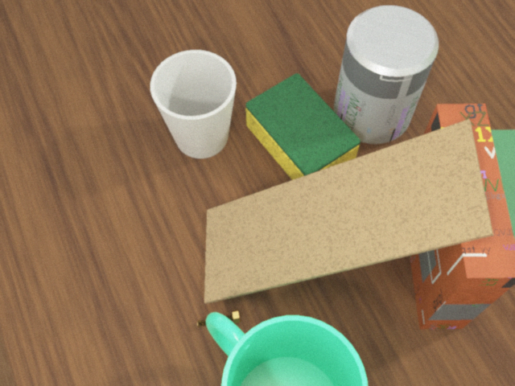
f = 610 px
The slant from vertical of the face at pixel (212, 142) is 8°.
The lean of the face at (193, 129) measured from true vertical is 8°.
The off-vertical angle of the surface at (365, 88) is 0°.
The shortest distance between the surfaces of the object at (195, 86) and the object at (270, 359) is 15.8 centimetres.
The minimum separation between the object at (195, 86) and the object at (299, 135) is 1.4 centimetres.
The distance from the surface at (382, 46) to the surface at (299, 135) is 10.4 centimetres.
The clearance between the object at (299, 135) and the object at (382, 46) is 0.9 centimetres.
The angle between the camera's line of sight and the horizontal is 63°.
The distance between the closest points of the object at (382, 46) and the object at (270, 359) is 20.7 centimetres.
